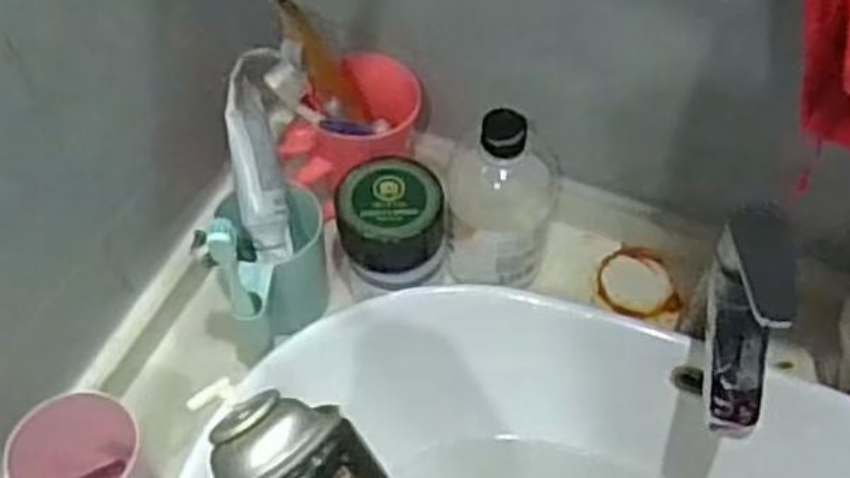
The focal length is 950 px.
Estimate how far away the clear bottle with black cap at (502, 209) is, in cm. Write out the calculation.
Edge pixels: (502, 107), (502, 286)
Real span ≈ 13.0 cm
Span in pixels = 286 - 107 = 179 px
Depth = focal length * real span / span in pixels = 950 * 13.0 / 179 = 69.0 cm
